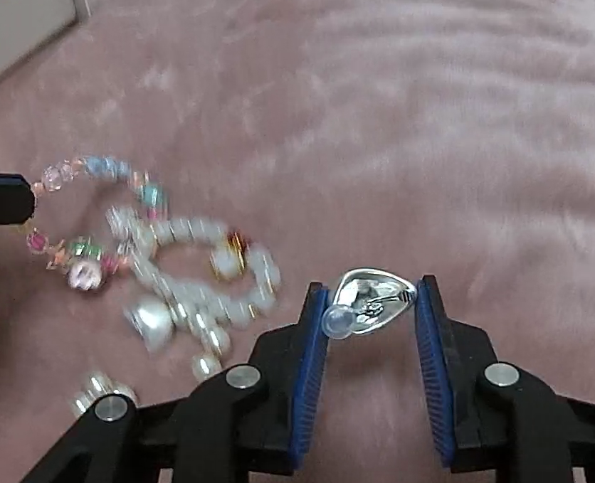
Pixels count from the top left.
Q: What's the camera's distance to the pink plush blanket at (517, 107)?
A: roughly 20.5 centimetres
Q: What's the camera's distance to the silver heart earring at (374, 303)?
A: roughly 12.0 centimetres
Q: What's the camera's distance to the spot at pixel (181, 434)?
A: roughly 7.1 centimetres
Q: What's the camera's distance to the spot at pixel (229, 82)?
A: roughly 26.0 centimetres
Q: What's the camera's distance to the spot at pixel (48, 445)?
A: roughly 15.2 centimetres
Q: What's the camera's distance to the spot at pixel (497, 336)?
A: roughly 14.5 centimetres
